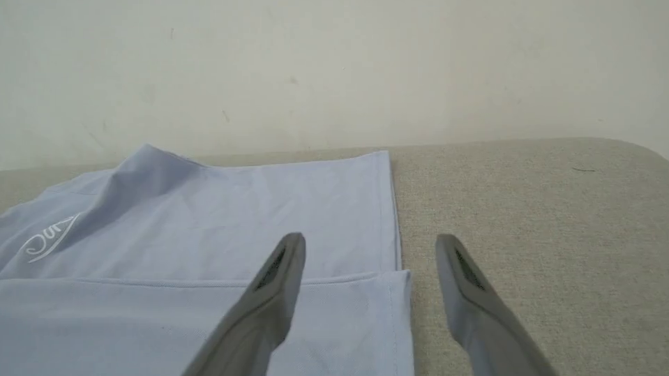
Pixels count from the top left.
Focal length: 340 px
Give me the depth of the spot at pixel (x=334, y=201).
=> 0.321 m
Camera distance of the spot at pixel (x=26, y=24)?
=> 0.534 m
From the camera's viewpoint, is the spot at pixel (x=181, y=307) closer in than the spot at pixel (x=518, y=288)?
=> no
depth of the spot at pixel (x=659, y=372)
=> 0.162 m
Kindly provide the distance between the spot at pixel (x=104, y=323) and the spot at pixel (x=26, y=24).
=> 0.523 m
